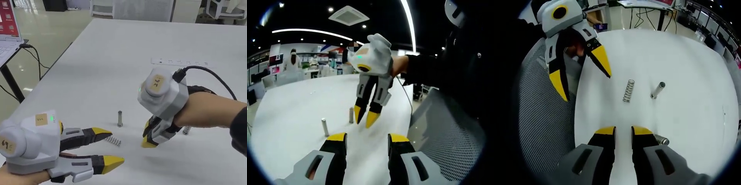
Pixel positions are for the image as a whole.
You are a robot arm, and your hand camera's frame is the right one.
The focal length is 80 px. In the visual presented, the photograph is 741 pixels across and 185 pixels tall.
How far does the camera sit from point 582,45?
112 mm

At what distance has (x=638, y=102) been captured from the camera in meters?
0.18

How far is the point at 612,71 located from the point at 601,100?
0.08m

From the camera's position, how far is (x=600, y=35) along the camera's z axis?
31.3cm

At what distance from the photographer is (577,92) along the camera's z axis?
201 millimetres

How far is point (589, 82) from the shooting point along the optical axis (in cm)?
21.1

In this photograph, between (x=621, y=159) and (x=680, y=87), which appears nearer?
(x=621, y=159)

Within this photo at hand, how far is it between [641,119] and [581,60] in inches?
10.34

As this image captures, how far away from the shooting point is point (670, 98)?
0.573 feet

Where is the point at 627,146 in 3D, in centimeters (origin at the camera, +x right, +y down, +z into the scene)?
(1.4, 11.4, 14.1)

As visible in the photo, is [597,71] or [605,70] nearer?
[605,70]

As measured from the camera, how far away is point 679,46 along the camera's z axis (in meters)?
0.26

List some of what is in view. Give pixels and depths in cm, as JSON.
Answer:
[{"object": "short silver metal pin", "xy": [663, 140], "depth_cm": 9.7}]

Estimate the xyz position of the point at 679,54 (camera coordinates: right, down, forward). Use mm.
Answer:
(230, -147, 236)

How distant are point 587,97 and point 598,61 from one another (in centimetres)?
11.5

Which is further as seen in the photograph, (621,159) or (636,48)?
(636,48)

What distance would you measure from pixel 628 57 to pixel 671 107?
7.24 inches

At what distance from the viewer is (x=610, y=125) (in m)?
0.16
